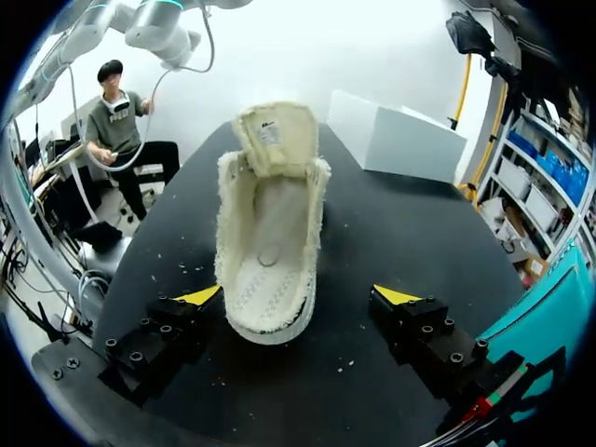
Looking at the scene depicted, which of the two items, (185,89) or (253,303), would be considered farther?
(185,89)

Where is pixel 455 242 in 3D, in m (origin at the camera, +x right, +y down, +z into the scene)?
(0.258, 0.036, 0.249)

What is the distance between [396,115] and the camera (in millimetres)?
309

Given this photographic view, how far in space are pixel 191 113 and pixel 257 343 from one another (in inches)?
65.72

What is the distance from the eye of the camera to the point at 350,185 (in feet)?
1.10

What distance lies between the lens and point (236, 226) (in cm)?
16.8

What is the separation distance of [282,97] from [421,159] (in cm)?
123.1

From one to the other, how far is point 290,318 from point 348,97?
0.53 metres

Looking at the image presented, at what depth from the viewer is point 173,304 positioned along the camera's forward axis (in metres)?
0.07

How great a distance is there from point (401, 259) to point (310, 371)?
0.17 metres

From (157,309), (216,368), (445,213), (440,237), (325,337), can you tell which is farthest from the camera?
(445,213)

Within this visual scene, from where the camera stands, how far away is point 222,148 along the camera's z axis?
1.387 feet

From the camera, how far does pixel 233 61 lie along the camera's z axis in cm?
101.2

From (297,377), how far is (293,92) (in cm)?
153.8

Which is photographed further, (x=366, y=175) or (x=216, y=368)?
(x=366, y=175)

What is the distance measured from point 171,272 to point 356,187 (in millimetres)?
306

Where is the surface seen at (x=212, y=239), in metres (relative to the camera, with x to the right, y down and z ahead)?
(-0.101, 0.022, 0.214)

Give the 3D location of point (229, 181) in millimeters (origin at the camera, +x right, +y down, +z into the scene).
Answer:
(-57, -33, 152)

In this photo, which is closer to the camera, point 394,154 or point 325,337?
point 325,337

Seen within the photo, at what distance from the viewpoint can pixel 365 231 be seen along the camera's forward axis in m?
0.25

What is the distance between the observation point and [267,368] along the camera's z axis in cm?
12.2

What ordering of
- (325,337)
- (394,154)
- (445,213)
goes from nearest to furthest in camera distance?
(325,337)
(445,213)
(394,154)

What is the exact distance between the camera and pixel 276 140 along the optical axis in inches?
8.00
